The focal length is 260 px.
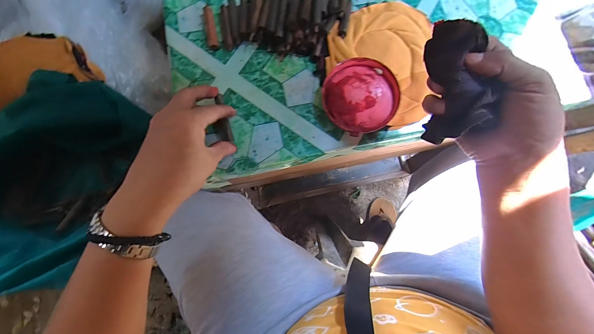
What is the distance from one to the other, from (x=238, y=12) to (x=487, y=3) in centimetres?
36.4

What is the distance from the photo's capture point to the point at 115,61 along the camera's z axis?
49.8cm

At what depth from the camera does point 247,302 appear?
0.35m

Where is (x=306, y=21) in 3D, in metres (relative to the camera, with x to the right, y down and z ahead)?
(0.012, -0.186, 0.335)

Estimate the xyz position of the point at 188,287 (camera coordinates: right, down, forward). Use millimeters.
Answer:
(-149, 164, 361)

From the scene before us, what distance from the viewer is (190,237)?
372mm

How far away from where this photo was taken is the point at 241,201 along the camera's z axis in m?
0.45

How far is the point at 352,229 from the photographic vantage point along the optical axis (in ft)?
3.03

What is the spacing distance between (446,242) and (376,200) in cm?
53.0

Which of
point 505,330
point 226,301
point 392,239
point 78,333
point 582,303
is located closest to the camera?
point 78,333

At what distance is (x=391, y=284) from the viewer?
0.37m

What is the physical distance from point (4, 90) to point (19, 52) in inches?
2.88

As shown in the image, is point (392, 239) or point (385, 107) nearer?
point (385, 107)

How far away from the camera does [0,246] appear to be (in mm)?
394

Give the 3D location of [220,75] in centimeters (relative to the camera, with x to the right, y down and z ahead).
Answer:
(-10.3, -12.3, 35.3)

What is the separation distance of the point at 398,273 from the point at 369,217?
0.52 m

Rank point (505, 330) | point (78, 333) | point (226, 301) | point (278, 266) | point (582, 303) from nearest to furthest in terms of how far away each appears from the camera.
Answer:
point (78, 333) → point (582, 303) → point (505, 330) → point (226, 301) → point (278, 266)

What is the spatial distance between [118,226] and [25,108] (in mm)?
345

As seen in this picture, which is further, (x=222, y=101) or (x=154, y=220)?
(x=222, y=101)

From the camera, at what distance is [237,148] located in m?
0.33

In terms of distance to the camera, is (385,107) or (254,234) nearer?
(385,107)

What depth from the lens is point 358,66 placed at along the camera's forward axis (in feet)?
1.12

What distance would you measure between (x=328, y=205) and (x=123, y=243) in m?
0.77
